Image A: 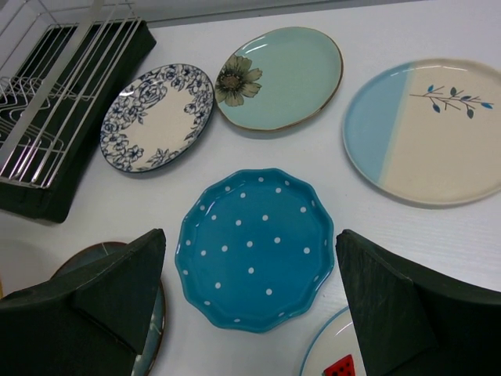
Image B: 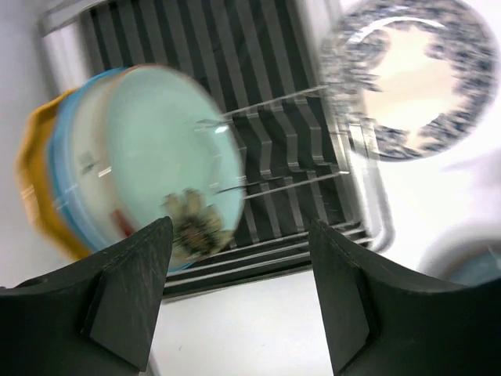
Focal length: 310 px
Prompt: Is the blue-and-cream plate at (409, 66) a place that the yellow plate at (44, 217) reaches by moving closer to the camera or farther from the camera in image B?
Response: Farther.

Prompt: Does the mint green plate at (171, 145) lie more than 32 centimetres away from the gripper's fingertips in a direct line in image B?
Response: No.

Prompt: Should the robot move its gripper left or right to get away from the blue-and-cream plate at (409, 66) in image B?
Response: Left.

